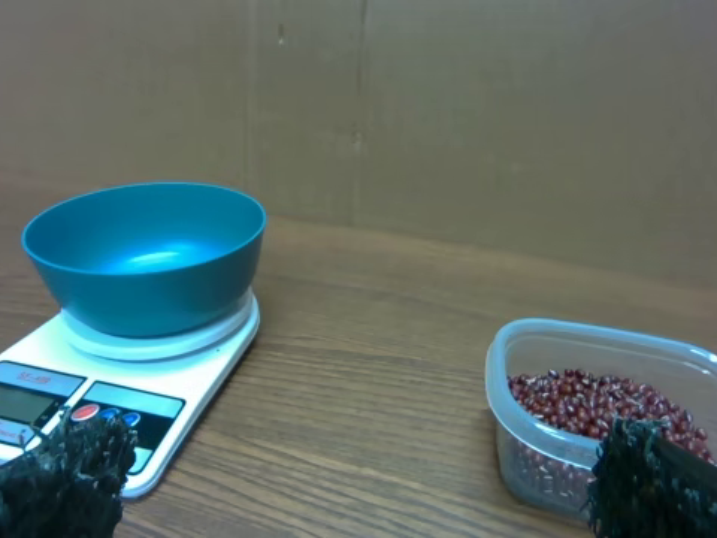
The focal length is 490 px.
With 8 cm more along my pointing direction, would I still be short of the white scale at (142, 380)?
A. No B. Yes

B. Yes

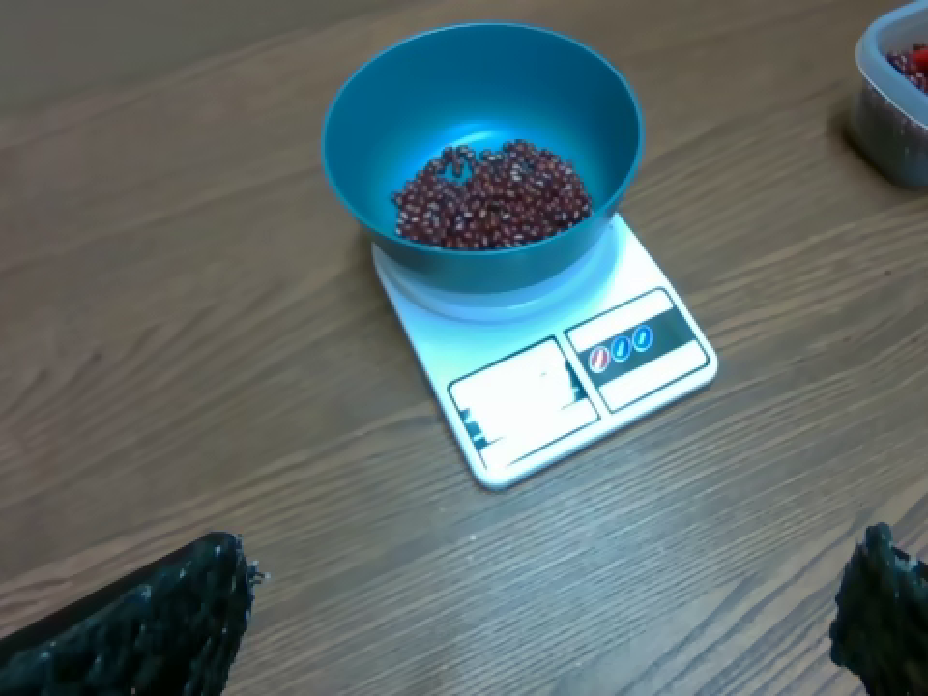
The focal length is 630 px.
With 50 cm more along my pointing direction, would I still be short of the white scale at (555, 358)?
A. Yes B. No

B. No

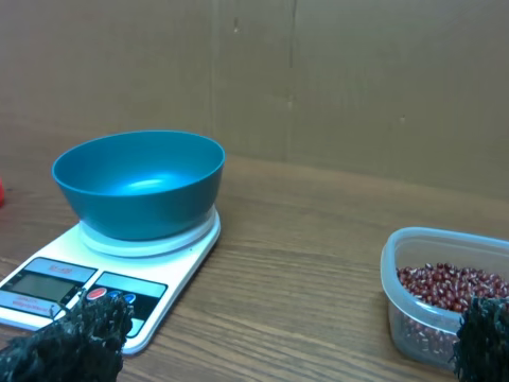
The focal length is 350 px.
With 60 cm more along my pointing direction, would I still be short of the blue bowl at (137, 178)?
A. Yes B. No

B. No

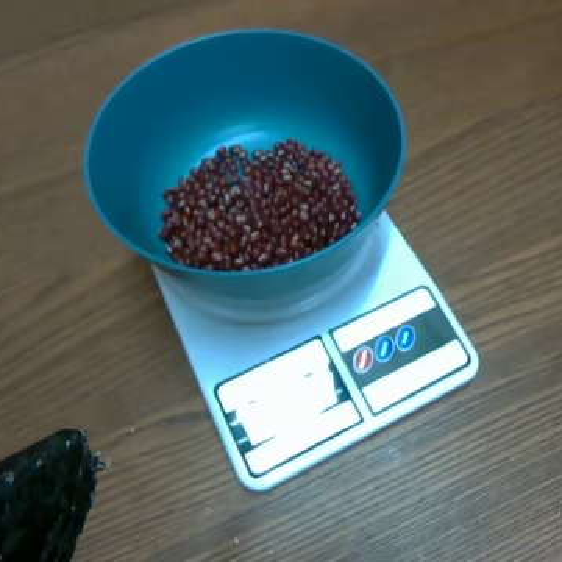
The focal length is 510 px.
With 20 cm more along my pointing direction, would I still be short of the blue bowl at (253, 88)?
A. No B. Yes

B. Yes

